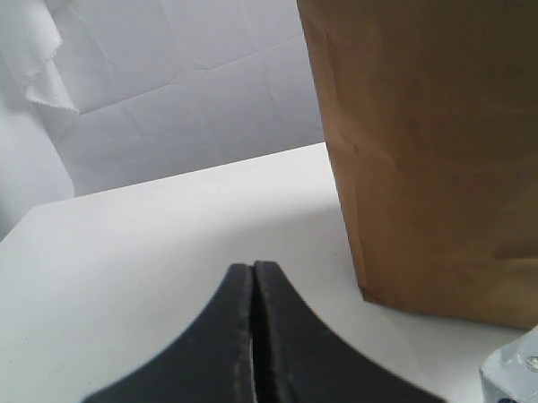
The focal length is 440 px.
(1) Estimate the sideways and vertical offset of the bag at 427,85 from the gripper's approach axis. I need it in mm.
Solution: 90 millimeters right and 44 millimeters up
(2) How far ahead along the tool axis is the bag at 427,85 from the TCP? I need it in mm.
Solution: 134 millimeters
